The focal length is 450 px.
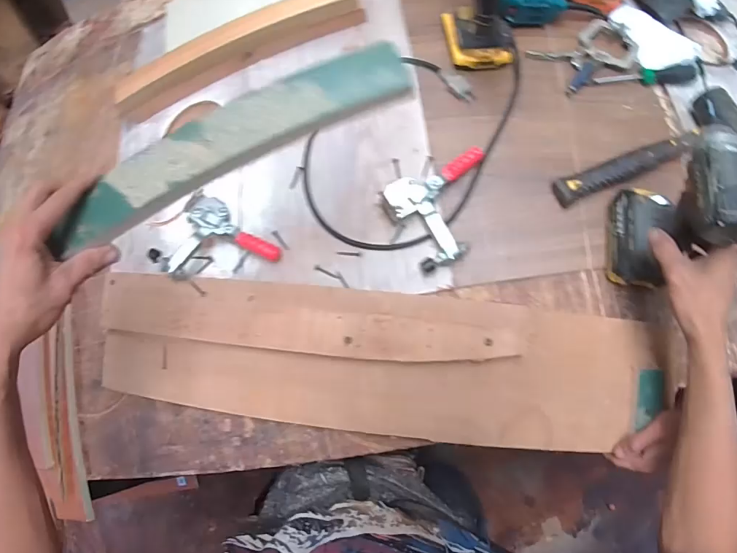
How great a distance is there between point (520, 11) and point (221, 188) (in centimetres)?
49.5

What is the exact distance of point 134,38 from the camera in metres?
0.713

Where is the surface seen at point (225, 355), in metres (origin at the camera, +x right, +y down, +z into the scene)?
(-0.172, 0.090, 0.511)

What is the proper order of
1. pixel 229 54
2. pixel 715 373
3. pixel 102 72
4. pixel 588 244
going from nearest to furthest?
pixel 715 373 < pixel 588 244 < pixel 229 54 < pixel 102 72

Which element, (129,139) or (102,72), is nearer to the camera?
(129,139)

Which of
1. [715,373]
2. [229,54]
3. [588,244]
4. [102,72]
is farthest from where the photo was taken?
[102,72]

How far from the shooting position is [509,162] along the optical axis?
1.790 ft

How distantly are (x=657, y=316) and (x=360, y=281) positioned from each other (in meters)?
0.381

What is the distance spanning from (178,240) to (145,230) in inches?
3.79

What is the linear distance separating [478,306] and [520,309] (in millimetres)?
48

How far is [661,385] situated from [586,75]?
1.471ft

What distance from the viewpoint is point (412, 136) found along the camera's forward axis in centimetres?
56.9

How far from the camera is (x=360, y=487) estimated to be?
0.498 metres

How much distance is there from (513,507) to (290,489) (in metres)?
0.949

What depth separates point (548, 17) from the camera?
56.4cm

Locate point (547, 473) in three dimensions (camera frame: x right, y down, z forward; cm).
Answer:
(53.2, 58.8, 117.9)

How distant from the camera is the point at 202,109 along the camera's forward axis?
615mm

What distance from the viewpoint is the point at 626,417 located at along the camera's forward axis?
44.3cm

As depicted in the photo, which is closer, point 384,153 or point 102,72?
point 384,153

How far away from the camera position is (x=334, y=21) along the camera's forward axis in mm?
609

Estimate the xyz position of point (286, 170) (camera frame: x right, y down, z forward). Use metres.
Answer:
(-0.110, -0.142, 0.581)

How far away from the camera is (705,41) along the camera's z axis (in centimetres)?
57.2
